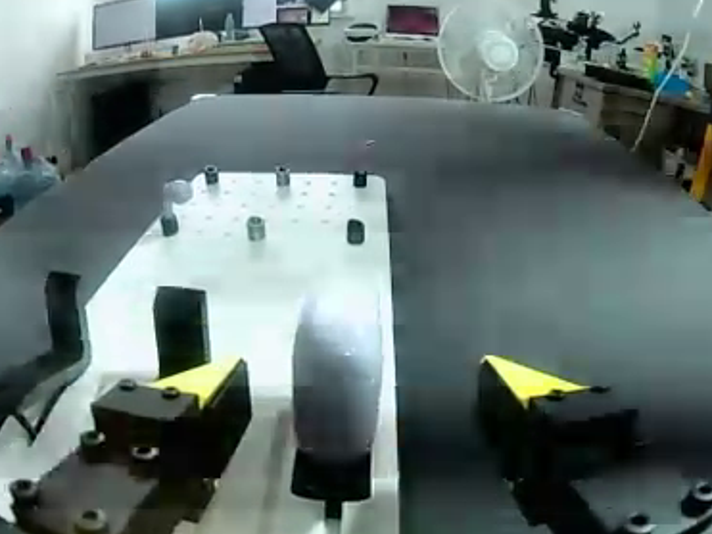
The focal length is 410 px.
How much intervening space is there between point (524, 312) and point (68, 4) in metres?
3.19

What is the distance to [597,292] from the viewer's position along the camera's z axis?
20.3cm

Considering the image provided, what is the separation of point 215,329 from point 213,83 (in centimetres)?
297.0

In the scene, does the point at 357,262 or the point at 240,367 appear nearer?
the point at 240,367

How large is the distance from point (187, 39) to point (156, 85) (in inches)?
29.52

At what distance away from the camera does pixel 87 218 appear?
0.27 metres

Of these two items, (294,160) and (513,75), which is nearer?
(294,160)

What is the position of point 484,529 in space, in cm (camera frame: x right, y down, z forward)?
(4.0, 8.7, 10.6)

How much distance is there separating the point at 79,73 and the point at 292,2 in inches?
59.93

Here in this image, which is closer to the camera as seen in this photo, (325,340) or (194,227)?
(325,340)

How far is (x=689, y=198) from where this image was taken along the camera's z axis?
318 mm

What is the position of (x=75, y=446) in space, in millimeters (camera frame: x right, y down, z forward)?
(-104, 72, 114)

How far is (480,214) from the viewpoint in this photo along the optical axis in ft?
0.92

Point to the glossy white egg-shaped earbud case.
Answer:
[338,364]

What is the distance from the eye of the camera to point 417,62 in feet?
7.27

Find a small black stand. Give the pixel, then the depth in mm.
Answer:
(329, 475), 97 mm

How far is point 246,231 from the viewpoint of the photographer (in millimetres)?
246

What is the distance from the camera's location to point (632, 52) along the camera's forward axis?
6.134 feet

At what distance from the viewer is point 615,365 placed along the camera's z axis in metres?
0.16
